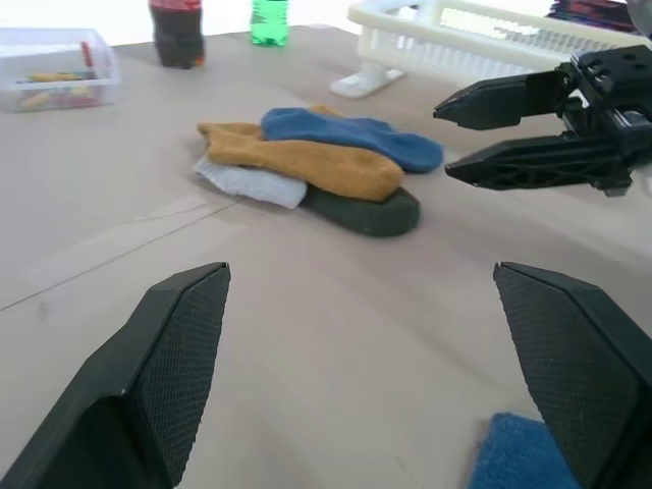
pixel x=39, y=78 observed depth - 37 cm
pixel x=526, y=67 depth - 33 cm
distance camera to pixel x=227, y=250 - 25 cm
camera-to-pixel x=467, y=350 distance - 21 cm
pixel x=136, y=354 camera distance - 6 cm
